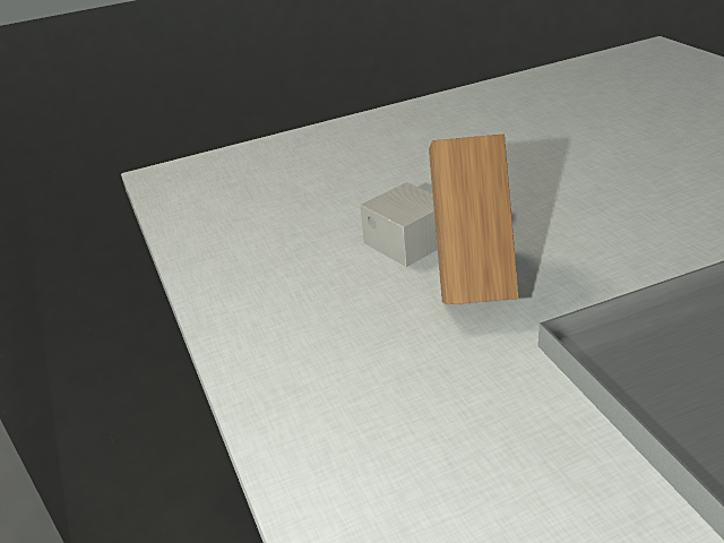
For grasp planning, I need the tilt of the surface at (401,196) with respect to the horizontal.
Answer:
0 deg
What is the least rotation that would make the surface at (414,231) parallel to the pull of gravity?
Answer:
0 deg
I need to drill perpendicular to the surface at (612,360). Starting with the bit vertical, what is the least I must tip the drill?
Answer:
0 deg
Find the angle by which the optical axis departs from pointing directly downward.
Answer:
56 deg
